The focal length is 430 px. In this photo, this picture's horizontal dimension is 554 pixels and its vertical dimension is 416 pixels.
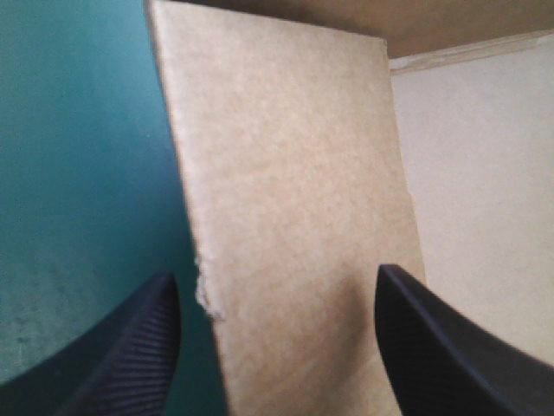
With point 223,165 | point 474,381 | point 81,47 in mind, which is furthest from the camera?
point 81,47

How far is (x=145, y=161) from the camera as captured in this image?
20.2 centimetres

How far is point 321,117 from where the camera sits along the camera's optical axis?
12.8 centimetres

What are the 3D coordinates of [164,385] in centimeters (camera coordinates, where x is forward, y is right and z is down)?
(10.4, -2.6, 4.8)

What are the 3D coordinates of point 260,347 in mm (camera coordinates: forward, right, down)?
(97, -3, 36)

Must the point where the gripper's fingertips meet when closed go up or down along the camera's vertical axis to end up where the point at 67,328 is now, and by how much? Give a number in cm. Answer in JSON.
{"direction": "down", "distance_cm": 3.4}

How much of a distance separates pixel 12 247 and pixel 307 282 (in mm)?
152

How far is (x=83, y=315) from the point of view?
0.655 ft

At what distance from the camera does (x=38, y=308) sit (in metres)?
0.197

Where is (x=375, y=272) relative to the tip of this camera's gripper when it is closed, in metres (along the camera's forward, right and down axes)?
(0.024, 0.032, -0.003)

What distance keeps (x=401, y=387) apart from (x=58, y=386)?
7.4cm

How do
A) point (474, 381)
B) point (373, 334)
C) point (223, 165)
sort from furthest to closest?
point (373, 334) > point (223, 165) > point (474, 381)

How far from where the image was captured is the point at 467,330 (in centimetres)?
8.2

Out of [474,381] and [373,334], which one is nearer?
[474,381]

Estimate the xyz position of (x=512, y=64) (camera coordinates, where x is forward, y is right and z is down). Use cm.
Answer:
(21.6, 11.9, -6.1)

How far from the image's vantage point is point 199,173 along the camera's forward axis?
0.089 m

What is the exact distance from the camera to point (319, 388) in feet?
0.368

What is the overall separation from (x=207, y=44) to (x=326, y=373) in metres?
0.089

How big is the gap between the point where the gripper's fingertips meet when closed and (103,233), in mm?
115

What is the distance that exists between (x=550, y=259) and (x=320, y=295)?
16.2cm

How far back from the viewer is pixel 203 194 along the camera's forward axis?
0.089 meters

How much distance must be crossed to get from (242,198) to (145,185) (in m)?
0.117

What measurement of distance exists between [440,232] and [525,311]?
6.0 centimetres

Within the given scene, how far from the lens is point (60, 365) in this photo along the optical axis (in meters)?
0.075

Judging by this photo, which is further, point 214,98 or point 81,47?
point 81,47

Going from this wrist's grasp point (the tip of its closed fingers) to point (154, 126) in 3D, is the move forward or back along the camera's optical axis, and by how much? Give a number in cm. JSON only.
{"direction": "forward", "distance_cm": 8.2}
